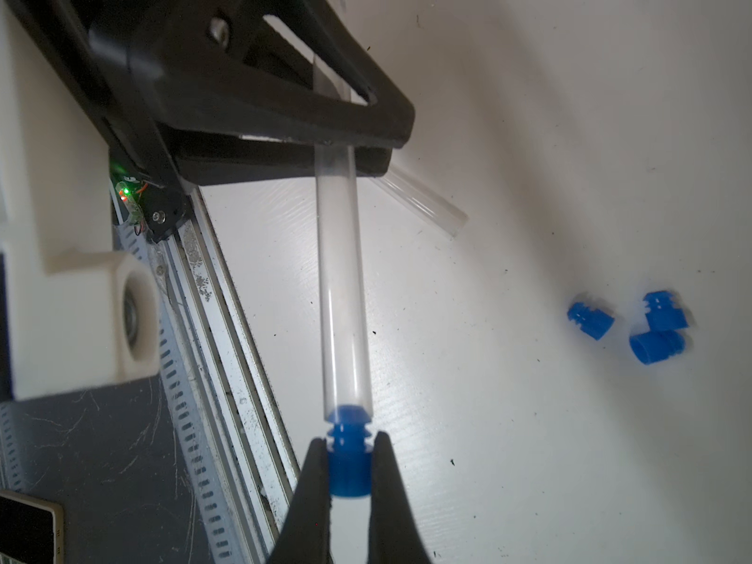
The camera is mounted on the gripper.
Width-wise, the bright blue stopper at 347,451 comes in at 0.012 meters.
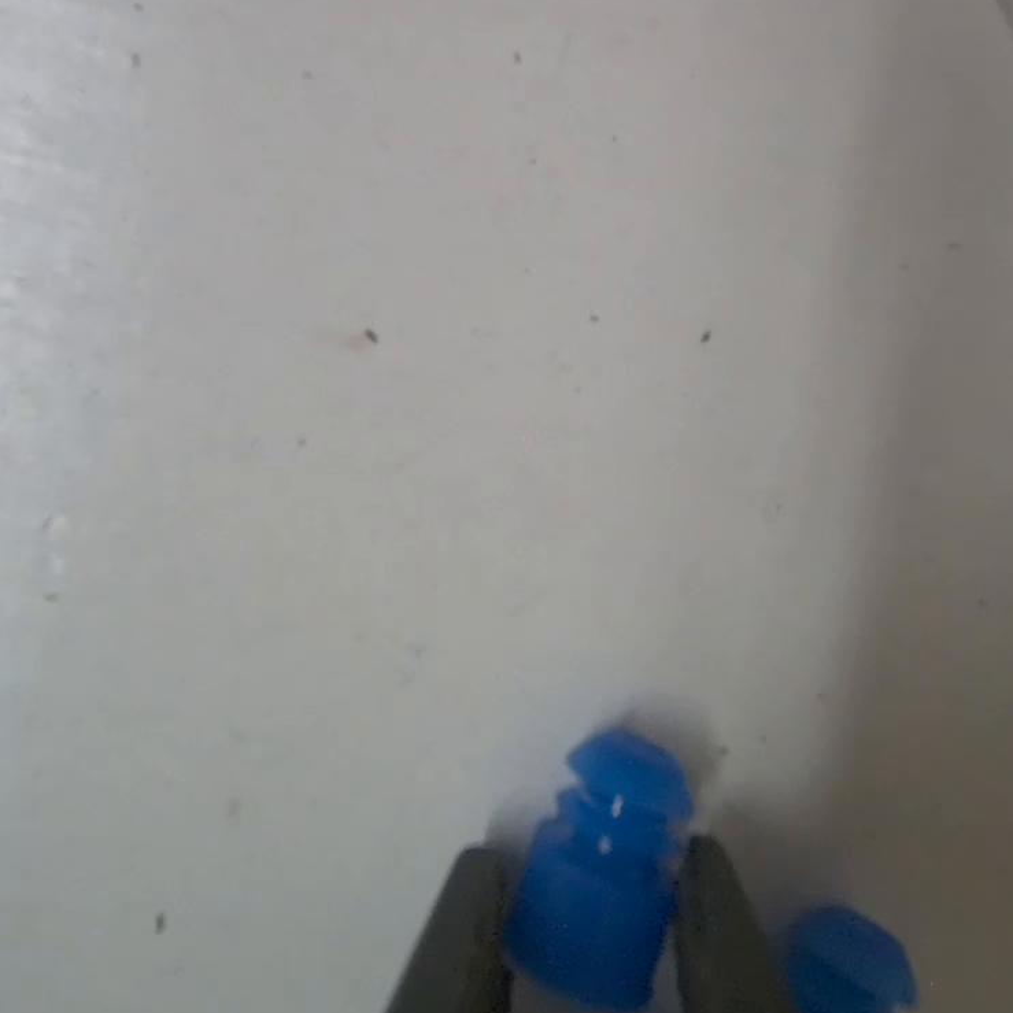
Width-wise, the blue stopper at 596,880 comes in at 0.015 meters.
